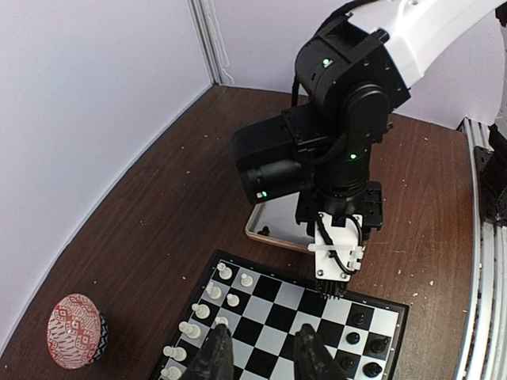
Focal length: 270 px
Query: Is the small red-patterned bowl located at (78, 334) inside 20 centimeters of the manipulator's finger tips?
Result: no
Query: Which way is the board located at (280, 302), left or right of the gripper jaws?
Result: That's right.
Query: What's the camera's distance to the board? Measure in cm.
Result: Roughly 32.5 centimeters from the viewpoint.
